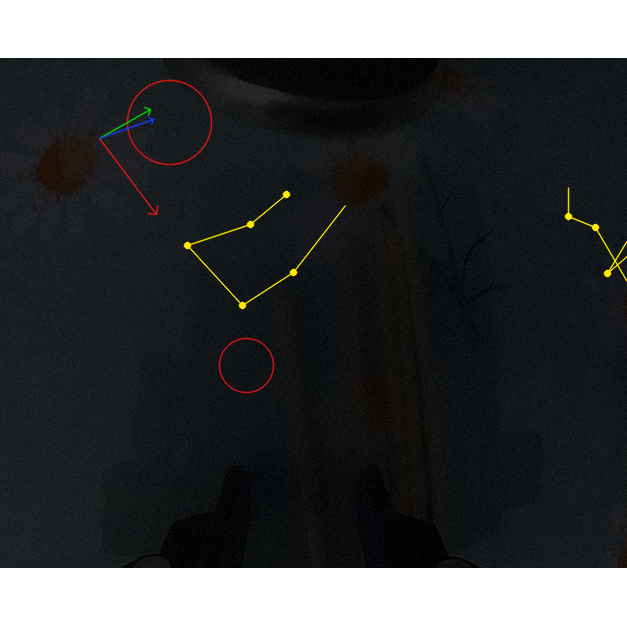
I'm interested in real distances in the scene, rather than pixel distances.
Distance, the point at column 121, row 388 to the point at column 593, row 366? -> The real-world distance between the point at column 121, row 388 and the point at column 593, row 366 is approximately 16.5cm.
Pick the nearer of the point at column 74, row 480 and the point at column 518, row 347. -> Between the point at column 74, row 480 and the point at column 518, row 347, the one closer to the camera is the point at column 74, row 480.
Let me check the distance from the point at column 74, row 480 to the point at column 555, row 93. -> The distance of the point at column 74, row 480 from the point at column 555, row 93 is about 26.0cm.
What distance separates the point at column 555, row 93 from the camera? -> The point at column 555, row 93 has a depth from the camera of 20.0cm.
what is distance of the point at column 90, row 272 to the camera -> The point at column 90, row 272 lies at roughly 13.1cm from the camera.
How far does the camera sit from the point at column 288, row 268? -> The depth at the point at column 288, row 268 is 14.4cm.
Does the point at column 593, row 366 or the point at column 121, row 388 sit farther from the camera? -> Of the point at column 593, row 366 and the point at column 121, row 388, the camera is farther from the point at column 593, row 366.
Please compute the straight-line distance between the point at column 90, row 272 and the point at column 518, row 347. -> Going straight from the point at column 90, row 272 to the point at column 518, row 347 covers 14.1cm.
